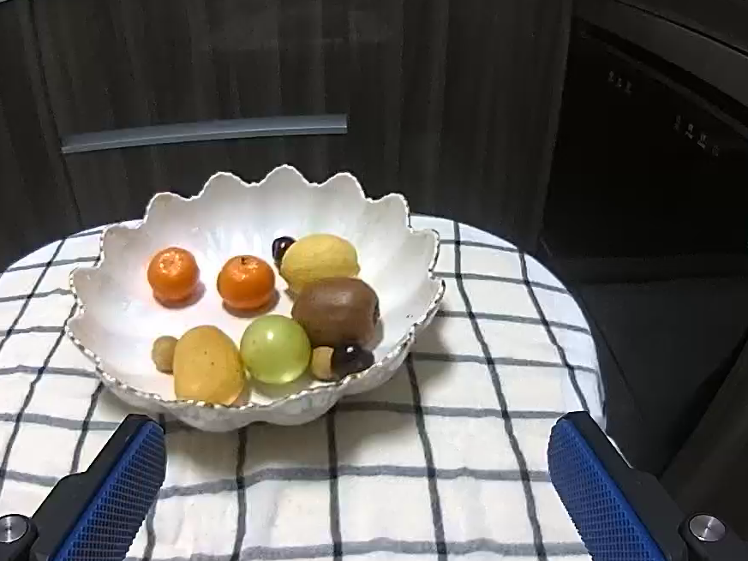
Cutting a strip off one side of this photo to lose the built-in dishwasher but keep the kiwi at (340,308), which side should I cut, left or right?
right

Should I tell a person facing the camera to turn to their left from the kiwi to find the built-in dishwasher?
yes

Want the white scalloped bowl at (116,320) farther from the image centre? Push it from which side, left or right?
right

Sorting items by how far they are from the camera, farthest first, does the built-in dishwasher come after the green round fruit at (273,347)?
no

